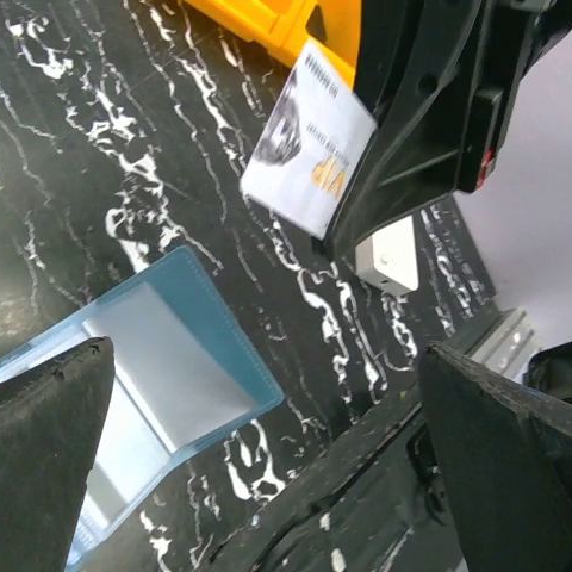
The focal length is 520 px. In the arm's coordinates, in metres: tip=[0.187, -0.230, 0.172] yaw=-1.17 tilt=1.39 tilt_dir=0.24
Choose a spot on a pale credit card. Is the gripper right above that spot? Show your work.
Pale credit card: pixel (321, 124)
Where the gripper would land: (49, 431)
Error right in the image ≈ 0.017 m
Error up in the image ≈ 0.088 m
Image right, in the arm's axes = (cos(yaw), sin(yaw)) = (cos(-1.17), sin(-1.17)) = (0.390, -0.921)
Image up, in the arm's axes = (-sin(yaw), cos(yaw)) = (0.921, 0.390)
Move = error right · image right + error up · image up = 0.017 · (0.390, -0.921) + 0.088 · (0.921, 0.390) = (0.088, 0.019) m
Goal = tip + move = (0.187, -0.230) + (0.088, 0.019) = (0.275, -0.211) m
Length of the move = √(0.088² + 0.019²) = 0.090 m
Lined up (within 0.02 m)? 0.090 ≥ 0.02, so no
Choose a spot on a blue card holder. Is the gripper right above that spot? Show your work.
Blue card holder: pixel (194, 386)
Where the gripper would land: (49, 431)
Error right in the image ≈ 0.061 m
Error up in the image ≈ 0.027 m
Image right, in the arm's axes = (cos(yaw), sin(yaw)) = (cos(-1.17), sin(-1.17)) = (0.390, -0.921)
Image up, in the arm's axes = (-sin(yaw), cos(yaw)) = (0.921, 0.390)
Move = error right · image right + error up · image up = 0.061 · (0.390, -0.921) + 0.027 · (0.921, 0.390) = (0.049, -0.046) m
Goal = tip + move = (0.187, -0.230) + (0.049, -0.046) = (0.236, -0.276) m
Length of the move = √(0.049² + (-0.046)²) = 0.067 m
Lined up (within 0.02 m)? 0.067 ≥ 0.02, so no
